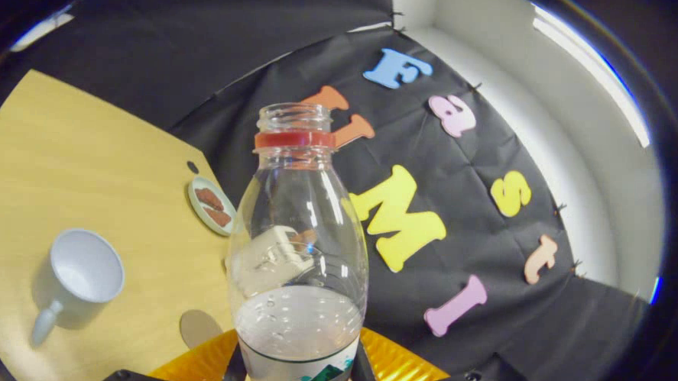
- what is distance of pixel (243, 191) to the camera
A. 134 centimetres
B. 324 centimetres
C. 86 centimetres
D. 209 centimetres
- C.
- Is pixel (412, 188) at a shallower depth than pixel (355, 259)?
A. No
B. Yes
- A.
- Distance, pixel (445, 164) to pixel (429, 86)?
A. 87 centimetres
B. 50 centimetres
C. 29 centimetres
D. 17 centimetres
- B.
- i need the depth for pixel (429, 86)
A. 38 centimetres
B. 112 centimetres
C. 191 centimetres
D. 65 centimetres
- B.
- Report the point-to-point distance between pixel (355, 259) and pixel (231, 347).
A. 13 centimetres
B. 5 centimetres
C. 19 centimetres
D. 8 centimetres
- D.
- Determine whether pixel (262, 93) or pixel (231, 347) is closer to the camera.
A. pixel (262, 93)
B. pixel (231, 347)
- B.
